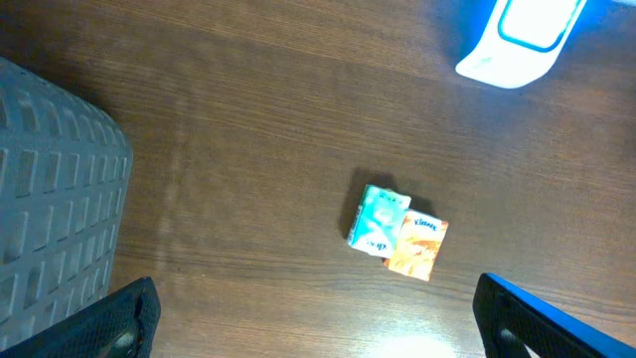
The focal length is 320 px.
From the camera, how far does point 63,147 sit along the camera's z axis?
205mm

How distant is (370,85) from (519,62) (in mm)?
162

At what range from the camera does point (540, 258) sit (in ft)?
1.386

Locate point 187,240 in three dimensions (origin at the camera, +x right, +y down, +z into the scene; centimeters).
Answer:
(-15.6, 7.1, 37.8)

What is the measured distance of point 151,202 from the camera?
14.66 inches

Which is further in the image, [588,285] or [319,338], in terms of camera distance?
[588,285]

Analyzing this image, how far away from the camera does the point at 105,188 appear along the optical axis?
0.950ft

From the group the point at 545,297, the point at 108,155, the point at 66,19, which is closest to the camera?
the point at 108,155

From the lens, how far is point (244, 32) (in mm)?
376

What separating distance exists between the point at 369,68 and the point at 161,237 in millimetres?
318

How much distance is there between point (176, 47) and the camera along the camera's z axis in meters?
0.369

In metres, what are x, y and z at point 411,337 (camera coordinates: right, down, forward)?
(0.117, 0.201, 0.410)

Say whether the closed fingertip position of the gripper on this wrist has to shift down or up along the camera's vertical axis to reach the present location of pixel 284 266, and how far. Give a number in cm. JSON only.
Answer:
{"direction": "down", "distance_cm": 7.0}

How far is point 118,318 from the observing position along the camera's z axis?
0.256ft

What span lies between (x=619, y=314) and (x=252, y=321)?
1.616ft

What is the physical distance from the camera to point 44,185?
7.58 inches

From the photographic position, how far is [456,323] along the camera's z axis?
0.415 metres

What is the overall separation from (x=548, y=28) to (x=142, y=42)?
0.443 meters

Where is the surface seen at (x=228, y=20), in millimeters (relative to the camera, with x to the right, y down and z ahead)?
(-107, -186, 373)

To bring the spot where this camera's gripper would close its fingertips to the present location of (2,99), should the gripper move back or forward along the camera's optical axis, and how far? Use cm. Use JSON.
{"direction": "forward", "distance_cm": 6.0}

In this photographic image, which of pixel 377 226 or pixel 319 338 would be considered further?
pixel 319 338

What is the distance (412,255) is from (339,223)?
93 mm

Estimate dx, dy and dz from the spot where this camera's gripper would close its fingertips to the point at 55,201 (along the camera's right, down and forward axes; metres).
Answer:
(-0.172, -0.020, 0.113)

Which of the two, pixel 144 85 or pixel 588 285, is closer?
pixel 144 85

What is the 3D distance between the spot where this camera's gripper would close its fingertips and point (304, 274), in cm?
31.0

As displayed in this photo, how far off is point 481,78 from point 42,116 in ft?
1.400

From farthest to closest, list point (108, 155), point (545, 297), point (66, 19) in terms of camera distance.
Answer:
point (545, 297) > point (66, 19) > point (108, 155)
